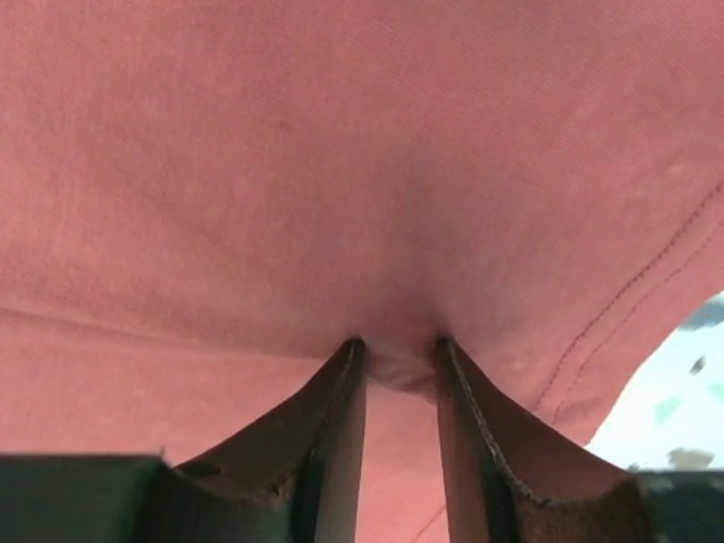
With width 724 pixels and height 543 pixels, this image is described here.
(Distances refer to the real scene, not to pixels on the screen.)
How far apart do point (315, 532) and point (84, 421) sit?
10.4 cm

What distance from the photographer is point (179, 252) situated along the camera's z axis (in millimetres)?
127

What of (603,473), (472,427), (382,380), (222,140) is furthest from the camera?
(382,380)

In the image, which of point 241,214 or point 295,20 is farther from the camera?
point 241,214

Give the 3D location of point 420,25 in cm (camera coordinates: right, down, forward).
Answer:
(1.0, -4.1, 10.2)

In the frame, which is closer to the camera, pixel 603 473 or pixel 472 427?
pixel 603 473

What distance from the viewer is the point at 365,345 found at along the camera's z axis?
142mm

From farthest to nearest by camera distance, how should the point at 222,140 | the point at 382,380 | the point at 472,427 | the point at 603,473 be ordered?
the point at 382,380
the point at 222,140
the point at 472,427
the point at 603,473

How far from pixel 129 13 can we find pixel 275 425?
6.8 cm

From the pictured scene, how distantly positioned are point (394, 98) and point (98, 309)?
0.076 meters

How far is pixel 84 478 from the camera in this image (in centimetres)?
3.4

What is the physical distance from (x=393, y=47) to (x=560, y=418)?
0.114 metres

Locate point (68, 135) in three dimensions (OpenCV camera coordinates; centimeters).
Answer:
(-5.1, -2.4, 11.0)

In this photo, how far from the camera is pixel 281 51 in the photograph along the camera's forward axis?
4.07 inches

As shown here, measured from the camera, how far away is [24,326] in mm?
136

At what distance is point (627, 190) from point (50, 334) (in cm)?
12.8

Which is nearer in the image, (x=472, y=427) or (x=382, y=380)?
(x=472, y=427)

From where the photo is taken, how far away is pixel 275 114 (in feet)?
0.362

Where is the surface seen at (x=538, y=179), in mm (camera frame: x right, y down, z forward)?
(36, -19, 121)

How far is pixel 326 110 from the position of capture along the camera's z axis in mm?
110

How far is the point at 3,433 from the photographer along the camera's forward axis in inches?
6.17

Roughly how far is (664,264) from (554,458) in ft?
0.263

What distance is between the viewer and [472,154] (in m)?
0.117
